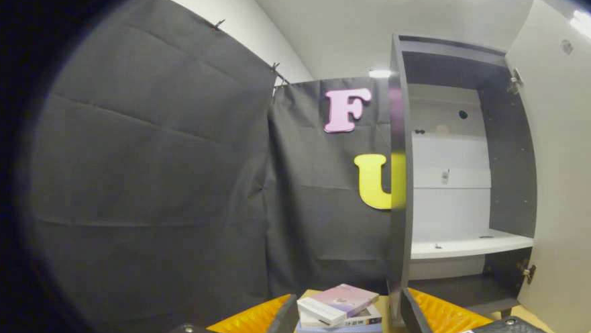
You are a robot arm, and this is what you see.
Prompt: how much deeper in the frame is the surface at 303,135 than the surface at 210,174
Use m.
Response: 0.334 meters

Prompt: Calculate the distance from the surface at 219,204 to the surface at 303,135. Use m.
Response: 0.623 meters

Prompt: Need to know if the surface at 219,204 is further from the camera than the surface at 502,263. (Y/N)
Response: Y

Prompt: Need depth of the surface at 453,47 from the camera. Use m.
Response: 0.413 meters

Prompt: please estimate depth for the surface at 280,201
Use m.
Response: 1.098 meters

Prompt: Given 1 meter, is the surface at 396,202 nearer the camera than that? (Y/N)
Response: Y

